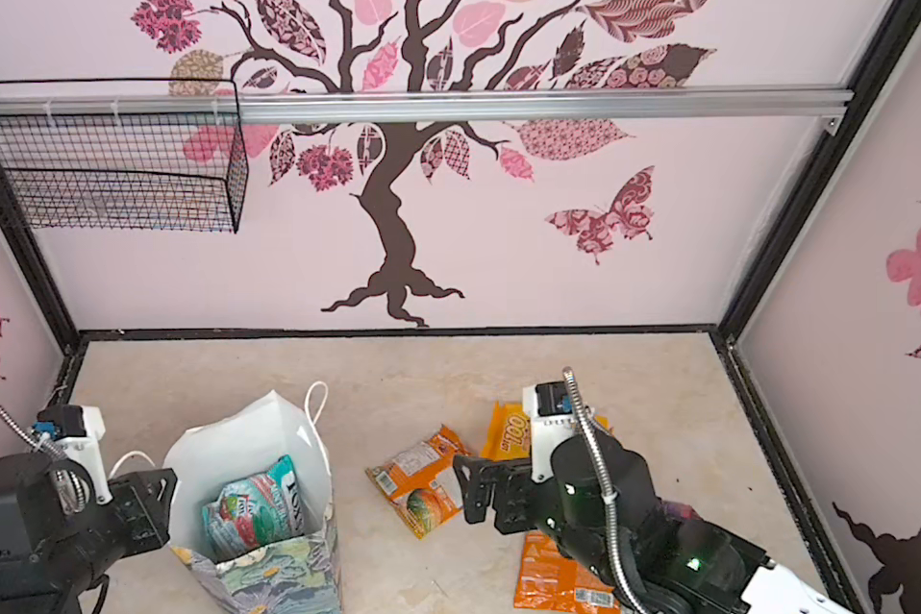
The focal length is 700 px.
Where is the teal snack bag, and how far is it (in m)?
(267, 511), 0.889 m
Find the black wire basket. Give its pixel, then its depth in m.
(43, 150), 0.956 m
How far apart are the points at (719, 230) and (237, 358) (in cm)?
83.5
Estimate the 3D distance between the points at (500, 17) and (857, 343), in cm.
59.9
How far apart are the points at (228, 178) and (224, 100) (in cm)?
15.9
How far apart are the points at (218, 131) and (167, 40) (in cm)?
12.1
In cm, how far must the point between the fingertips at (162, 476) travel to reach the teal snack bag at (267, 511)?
20.9
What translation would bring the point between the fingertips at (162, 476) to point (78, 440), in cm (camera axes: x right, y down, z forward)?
-4.3, -4.2, -10.1
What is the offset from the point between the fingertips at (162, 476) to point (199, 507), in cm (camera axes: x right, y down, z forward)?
0.6, 5.2, 12.5
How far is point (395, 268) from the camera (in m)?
1.188
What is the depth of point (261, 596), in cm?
74.5
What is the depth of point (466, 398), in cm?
114.7
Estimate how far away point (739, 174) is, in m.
1.085
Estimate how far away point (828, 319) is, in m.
1.127
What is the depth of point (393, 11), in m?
0.866
